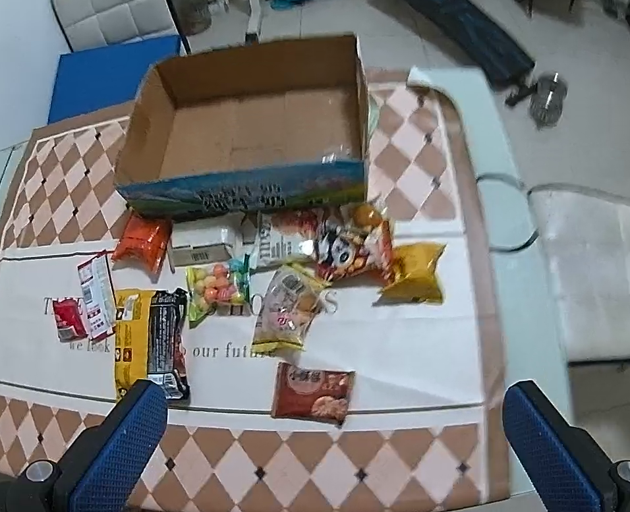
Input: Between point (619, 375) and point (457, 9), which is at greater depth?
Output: point (457, 9)
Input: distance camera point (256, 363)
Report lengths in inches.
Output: 19.0
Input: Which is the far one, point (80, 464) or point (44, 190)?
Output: point (44, 190)
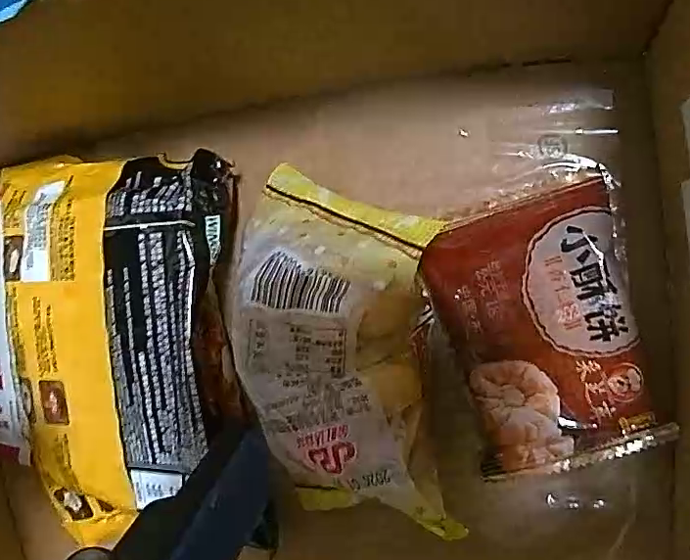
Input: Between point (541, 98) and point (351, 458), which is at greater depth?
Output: point (541, 98)
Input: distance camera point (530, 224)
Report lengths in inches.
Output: 6.9
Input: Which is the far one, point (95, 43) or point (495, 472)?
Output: point (495, 472)
